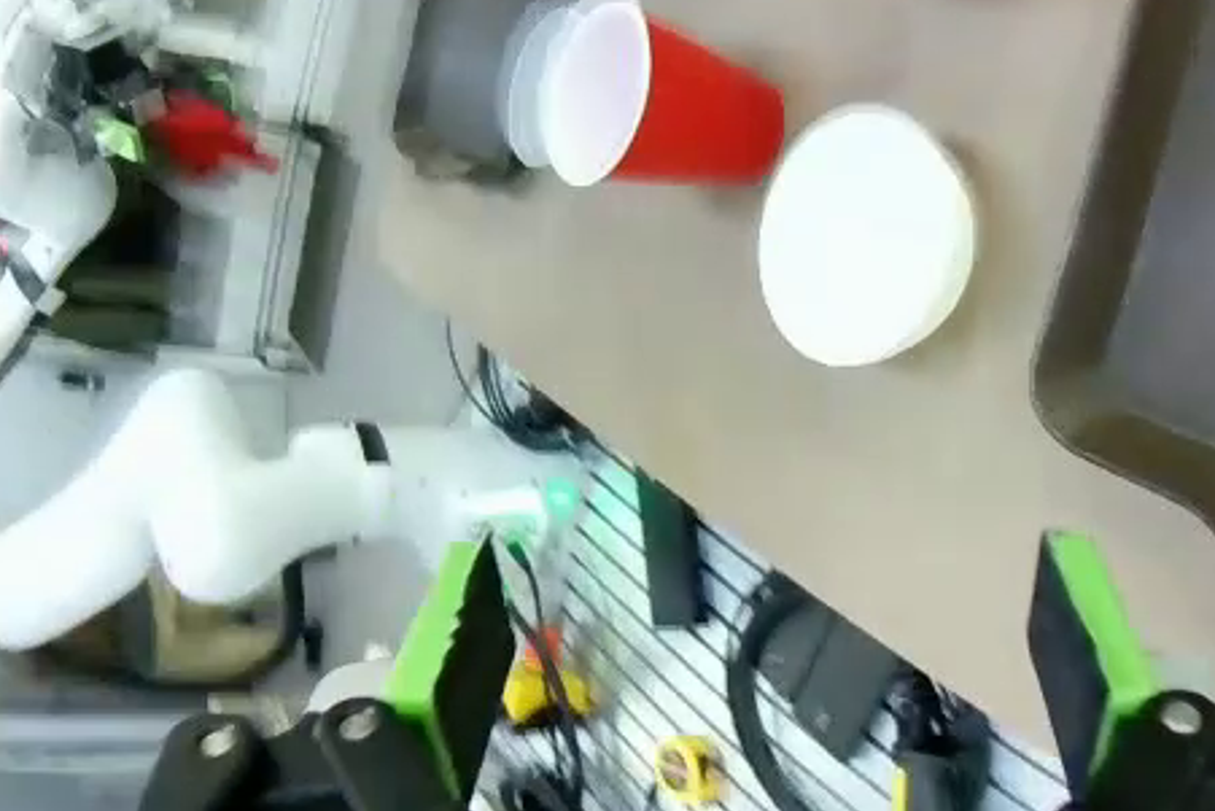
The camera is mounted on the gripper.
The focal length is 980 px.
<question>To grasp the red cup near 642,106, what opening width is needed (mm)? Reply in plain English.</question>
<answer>The red cup near 642,106 is approximately 81 mm in width.</answer>
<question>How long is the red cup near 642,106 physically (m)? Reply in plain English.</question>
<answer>The longest side of the red cup near 642,106 is approximately 0.128 m.</answer>
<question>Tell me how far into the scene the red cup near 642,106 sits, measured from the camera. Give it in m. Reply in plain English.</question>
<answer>The range from the camera to the red cup near 642,106 is 0.465 m.</answer>
